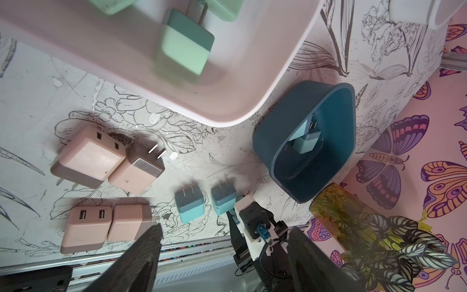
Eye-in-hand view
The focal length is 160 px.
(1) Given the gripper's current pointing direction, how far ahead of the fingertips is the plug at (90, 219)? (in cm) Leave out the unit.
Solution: 6.8
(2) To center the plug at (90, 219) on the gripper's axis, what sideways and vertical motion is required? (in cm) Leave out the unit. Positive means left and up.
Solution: (15.5, -6.9)
